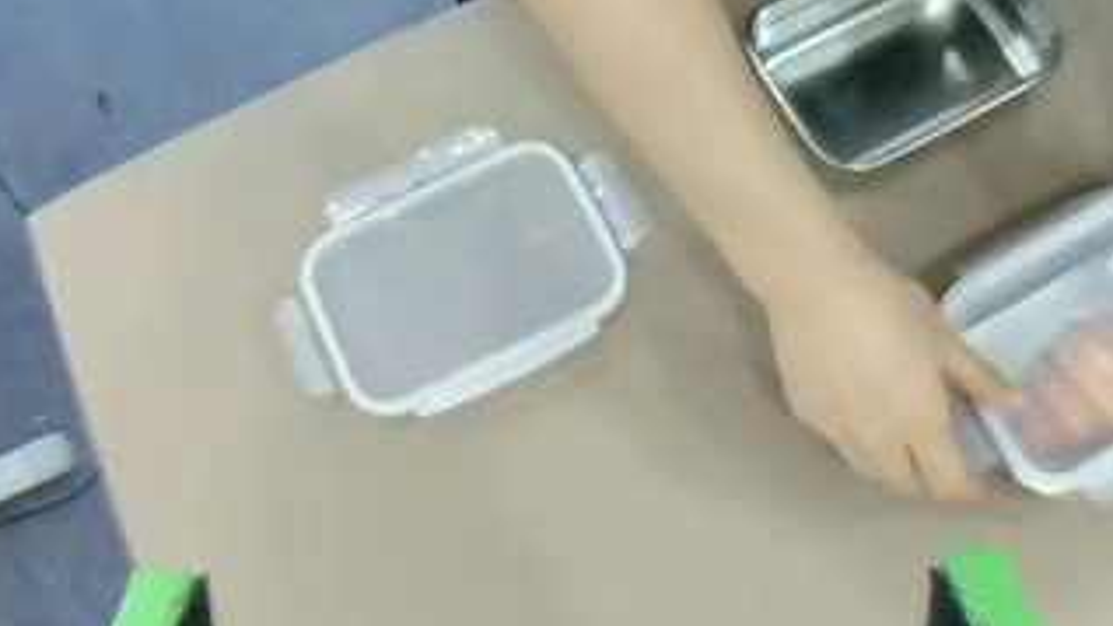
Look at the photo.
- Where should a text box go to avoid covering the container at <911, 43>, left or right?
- left
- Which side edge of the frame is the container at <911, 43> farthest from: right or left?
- left
